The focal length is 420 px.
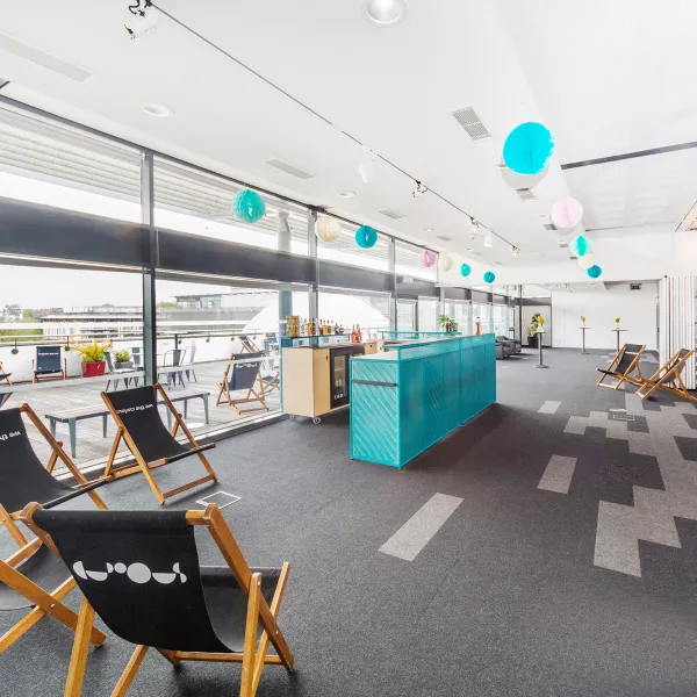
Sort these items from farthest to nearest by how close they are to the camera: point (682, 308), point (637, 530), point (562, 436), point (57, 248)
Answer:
1. point (682, 308)
2. point (562, 436)
3. point (57, 248)
4. point (637, 530)

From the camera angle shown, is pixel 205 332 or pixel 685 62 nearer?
pixel 685 62

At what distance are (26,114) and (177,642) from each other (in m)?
4.41

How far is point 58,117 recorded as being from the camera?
387cm

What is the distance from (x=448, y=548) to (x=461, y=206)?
5.19 m

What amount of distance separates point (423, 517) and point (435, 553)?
47cm

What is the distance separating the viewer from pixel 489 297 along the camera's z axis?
53.9ft

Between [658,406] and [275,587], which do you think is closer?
[275,587]

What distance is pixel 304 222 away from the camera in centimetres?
699

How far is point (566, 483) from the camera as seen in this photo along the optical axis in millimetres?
3701

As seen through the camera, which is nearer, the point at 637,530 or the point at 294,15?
the point at 294,15

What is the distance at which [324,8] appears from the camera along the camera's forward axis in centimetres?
237

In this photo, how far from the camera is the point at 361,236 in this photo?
20.5 feet

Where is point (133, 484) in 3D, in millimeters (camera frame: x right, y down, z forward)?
(-1979, 1254, 3889)

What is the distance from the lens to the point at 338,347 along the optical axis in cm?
626

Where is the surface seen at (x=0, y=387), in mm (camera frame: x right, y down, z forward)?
(-2815, 315, 3426)

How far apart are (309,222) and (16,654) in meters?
6.19

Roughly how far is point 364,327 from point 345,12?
6338 mm

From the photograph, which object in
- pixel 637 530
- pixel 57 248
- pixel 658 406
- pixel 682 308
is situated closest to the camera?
pixel 637 530

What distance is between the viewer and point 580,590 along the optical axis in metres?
2.28

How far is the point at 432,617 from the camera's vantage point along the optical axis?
2.09 metres

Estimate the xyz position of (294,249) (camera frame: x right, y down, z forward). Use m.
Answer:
(-0.86, -1.57, 6.71)

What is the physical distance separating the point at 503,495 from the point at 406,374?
4.50 feet
